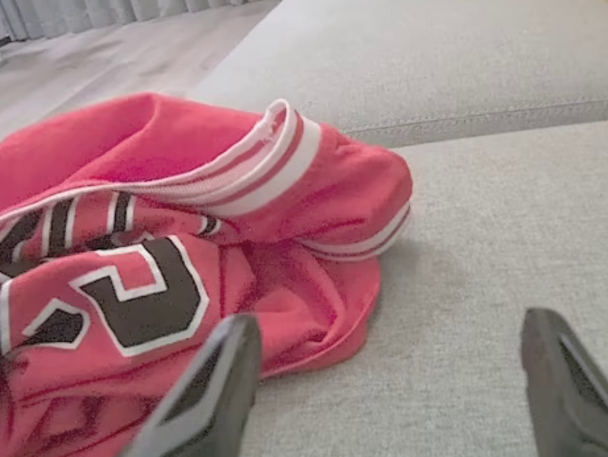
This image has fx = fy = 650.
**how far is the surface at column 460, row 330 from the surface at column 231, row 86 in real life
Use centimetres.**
54.9 cm.

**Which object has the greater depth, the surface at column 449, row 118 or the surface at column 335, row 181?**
The surface at column 449, row 118.

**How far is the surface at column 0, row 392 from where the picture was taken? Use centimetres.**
21.3 cm.

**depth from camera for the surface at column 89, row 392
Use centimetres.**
20.9 cm.

